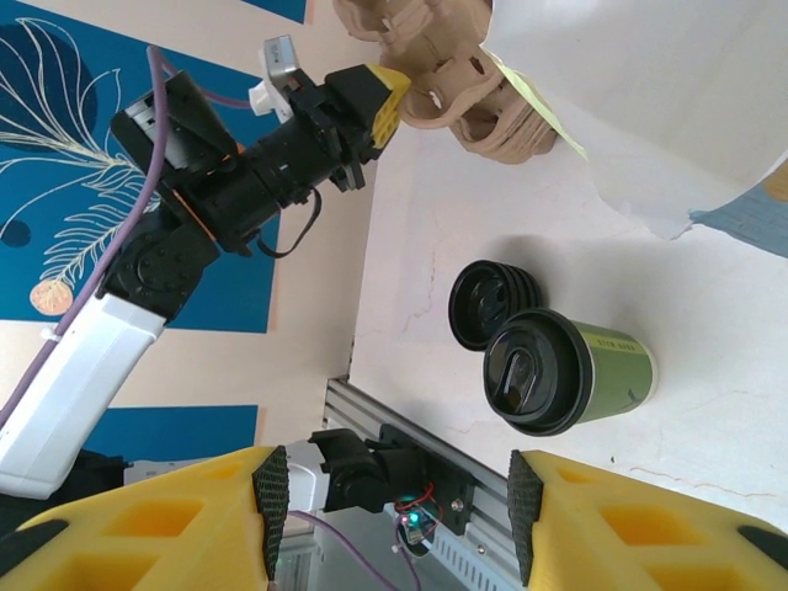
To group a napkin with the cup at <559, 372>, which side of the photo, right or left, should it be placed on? right
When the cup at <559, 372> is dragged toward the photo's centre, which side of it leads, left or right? left
